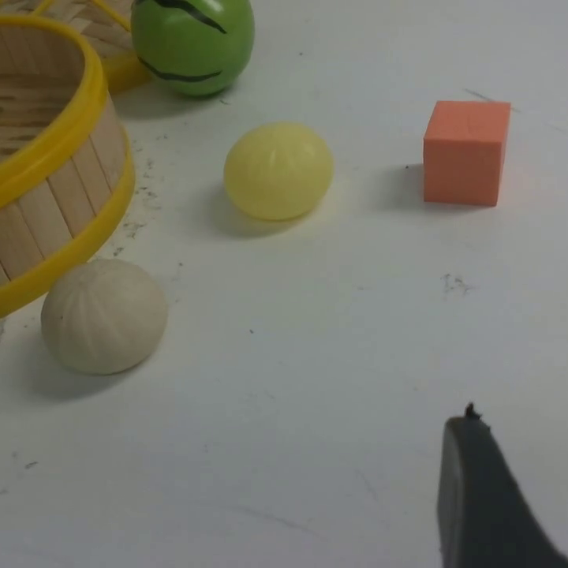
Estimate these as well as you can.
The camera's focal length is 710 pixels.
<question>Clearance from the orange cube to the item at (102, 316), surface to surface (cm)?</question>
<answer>13.6</answer>
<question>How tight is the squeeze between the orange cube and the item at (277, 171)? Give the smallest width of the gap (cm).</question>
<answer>4.5</answer>
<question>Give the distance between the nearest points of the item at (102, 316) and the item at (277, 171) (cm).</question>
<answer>6.8</answer>
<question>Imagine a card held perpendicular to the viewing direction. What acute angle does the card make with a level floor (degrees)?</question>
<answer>46</answer>
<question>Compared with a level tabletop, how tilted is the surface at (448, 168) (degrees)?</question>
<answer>88</answer>
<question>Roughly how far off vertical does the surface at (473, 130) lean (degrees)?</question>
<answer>88</answer>
